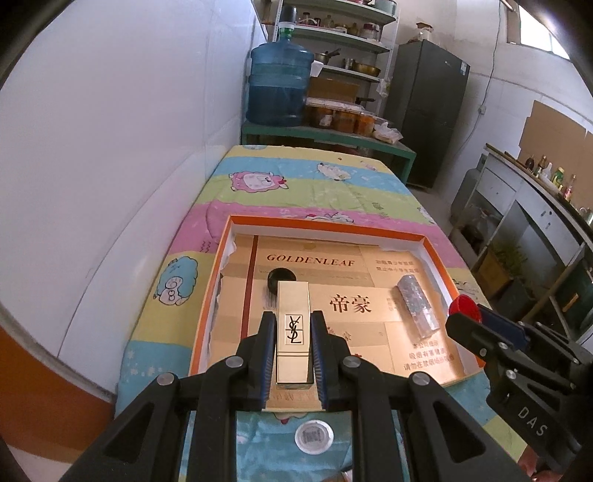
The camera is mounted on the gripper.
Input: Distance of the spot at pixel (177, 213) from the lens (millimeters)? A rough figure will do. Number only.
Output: 314
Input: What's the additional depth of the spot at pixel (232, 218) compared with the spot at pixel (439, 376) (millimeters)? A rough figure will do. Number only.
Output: 104
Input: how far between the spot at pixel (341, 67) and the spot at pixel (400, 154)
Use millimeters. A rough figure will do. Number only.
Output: 1357
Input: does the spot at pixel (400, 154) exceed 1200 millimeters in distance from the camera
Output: nope
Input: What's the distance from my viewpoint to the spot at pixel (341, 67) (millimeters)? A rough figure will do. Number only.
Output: 1465
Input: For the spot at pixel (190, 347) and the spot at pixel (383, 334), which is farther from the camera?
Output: spot at pixel (383, 334)
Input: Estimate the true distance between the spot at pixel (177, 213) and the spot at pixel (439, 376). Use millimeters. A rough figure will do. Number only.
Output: 412
